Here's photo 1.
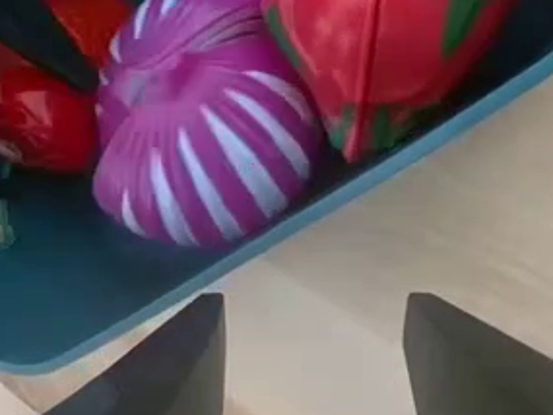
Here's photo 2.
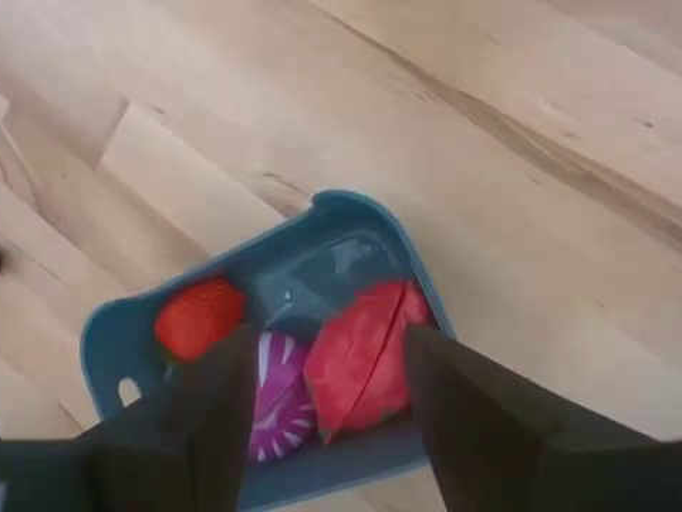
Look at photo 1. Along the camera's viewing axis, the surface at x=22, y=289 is 5.7 in out.
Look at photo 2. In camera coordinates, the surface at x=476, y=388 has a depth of 3.0 in.
